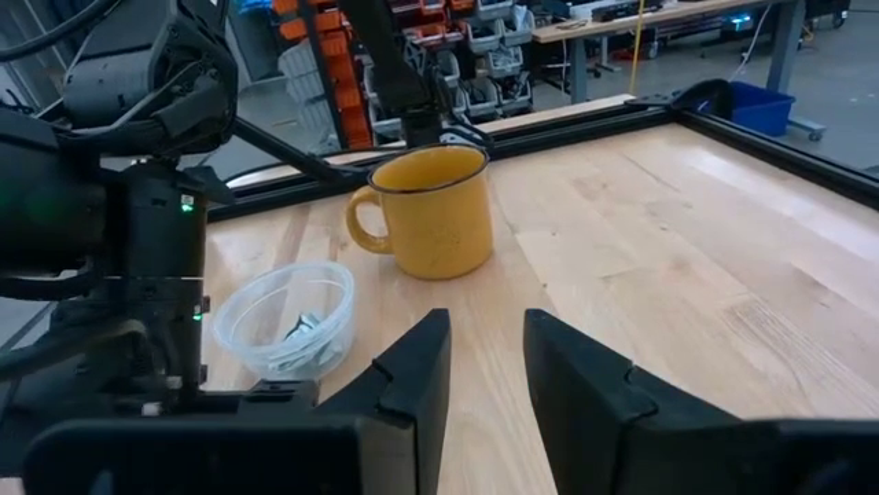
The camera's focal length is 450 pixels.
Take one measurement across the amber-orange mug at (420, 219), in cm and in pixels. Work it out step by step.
Real size ≈ 13.0 cm
Endpoints: (420, 149), (420, 278)
Size in pixels = 278 - 149 = 129 px
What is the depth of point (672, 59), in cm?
388.9
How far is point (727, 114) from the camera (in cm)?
64.0
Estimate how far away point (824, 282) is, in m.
0.32
